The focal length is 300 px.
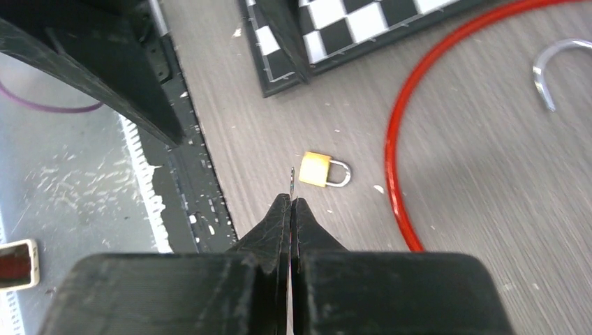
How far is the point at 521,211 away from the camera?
0.292 metres

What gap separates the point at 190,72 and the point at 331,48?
0.697 feet

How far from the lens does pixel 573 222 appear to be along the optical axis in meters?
0.278

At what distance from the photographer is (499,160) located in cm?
30.0

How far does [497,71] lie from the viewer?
0.304m

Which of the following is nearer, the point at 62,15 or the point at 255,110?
the point at 62,15

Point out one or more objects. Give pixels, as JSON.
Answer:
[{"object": "key", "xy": [292, 179]}]

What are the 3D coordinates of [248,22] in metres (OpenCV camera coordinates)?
(-0.063, -0.185, 0.381)

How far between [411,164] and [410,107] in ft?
0.204

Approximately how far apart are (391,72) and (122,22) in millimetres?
268

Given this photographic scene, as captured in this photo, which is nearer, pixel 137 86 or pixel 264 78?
pixel 137 86

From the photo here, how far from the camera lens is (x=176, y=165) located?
0.432 metres

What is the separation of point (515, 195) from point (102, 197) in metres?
0.556

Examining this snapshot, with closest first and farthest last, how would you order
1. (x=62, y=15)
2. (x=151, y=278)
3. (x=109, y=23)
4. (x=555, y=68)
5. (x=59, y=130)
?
(x=151, y=278) → (x=62, y=15) → (x=109, y=23) → (x=555, y=68) → (x=59, y=130)

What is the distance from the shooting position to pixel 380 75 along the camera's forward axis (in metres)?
0.343

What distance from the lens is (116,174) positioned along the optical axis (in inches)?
18.40

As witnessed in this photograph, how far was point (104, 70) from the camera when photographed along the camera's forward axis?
14.0 centimetres

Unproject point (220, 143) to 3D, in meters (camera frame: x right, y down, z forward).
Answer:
(-0.106, -0.034, 0.411)
